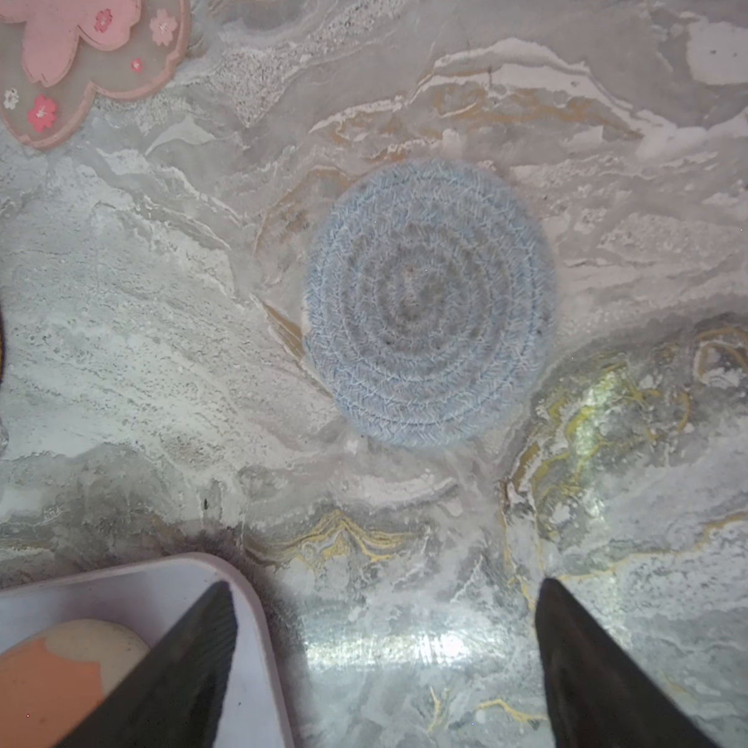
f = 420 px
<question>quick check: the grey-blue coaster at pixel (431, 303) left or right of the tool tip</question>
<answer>right</answer>
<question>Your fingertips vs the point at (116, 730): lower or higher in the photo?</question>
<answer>higher</answer>
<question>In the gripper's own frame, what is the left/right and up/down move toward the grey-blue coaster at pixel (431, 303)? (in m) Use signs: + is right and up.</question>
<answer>0.020, 0.032</answer>
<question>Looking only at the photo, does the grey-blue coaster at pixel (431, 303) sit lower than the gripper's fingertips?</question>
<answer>no</answer>
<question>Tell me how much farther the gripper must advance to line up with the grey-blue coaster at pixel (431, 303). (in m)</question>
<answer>0.104</answer>
